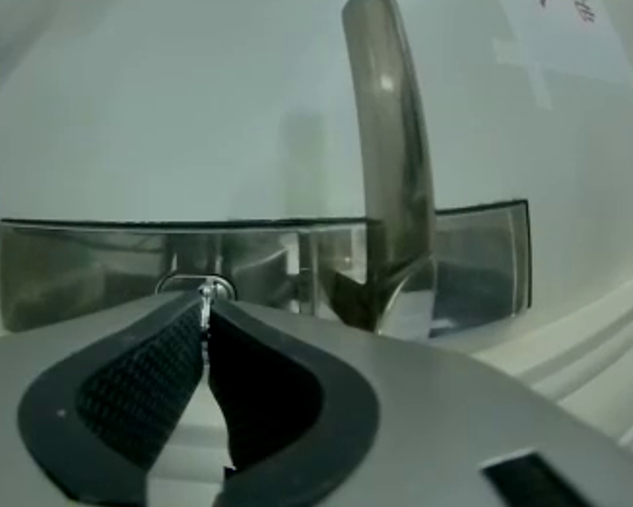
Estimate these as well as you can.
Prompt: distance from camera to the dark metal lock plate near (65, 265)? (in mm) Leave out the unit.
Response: 124

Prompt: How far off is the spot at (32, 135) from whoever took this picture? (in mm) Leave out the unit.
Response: 111

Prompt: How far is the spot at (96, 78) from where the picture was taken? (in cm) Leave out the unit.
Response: 11.8

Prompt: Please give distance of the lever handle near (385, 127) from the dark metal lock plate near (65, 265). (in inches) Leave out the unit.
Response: 6.6

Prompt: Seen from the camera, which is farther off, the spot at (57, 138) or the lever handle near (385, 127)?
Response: spot at (57, 138)

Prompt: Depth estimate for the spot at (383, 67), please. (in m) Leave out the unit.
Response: 0.091

